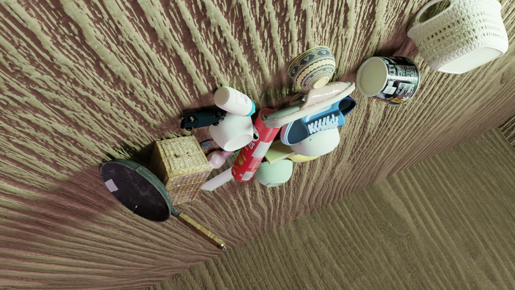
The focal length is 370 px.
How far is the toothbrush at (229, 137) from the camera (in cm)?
101.8
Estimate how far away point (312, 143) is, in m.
1.058
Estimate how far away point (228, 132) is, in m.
0.913
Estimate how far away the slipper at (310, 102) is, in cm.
93.0
